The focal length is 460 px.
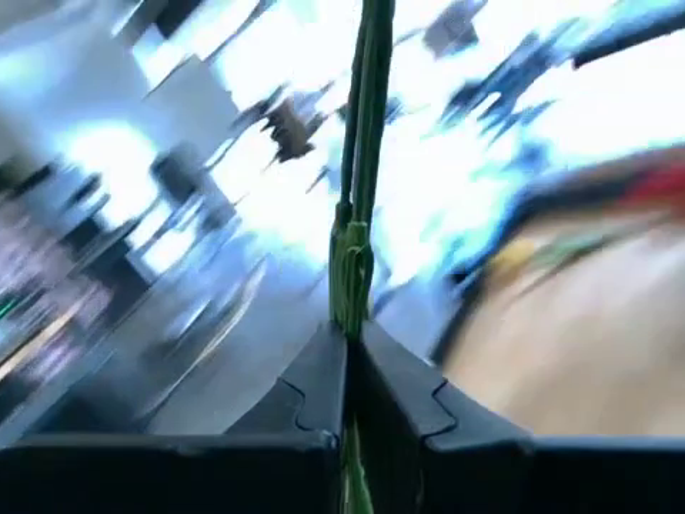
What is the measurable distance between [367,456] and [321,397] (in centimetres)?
2.9

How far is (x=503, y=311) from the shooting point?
2.288 ft

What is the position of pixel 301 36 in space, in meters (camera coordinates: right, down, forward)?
(-0.327, -1.728, 3.622)

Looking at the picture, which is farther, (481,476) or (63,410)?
(63,410)

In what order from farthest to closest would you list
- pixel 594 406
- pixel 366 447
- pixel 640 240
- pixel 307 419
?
pixel 640 240, pixel 594 406, pixel 366 447, pixel 307 419

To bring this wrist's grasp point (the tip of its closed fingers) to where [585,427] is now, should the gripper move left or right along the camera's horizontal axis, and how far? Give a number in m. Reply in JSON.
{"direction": "right", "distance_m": 0.247}

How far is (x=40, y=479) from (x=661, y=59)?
3.640 ft

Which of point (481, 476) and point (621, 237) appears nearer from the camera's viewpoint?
point (481, 476)

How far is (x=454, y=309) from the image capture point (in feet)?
2.435

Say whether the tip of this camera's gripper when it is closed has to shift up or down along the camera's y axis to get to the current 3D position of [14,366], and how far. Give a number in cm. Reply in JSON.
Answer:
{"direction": "down", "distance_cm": 59.4}

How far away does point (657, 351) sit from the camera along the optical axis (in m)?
0.516

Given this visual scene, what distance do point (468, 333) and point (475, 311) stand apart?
0.157 feet

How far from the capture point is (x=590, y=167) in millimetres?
861

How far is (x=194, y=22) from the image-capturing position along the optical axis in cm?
344.3

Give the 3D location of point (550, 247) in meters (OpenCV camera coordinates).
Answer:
(0.329, -0.015, 0.760)

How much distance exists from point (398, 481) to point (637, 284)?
0.647 metres

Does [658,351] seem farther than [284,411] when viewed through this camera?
Yes

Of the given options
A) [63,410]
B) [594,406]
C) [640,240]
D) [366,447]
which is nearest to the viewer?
[366,447]

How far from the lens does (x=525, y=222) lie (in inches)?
33.48

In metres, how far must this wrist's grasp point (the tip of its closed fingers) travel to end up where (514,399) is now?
0.517

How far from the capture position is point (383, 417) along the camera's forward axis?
78 millimetres

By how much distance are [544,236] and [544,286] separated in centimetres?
13.1

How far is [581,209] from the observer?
791mm

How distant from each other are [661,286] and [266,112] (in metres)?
3.431

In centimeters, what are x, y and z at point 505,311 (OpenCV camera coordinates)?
(23.7, 8.1, 69.4)

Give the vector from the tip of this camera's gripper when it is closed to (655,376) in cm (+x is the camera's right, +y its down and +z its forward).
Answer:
(32.0, 10.3, 38.6)

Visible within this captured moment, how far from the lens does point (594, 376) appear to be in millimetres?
533
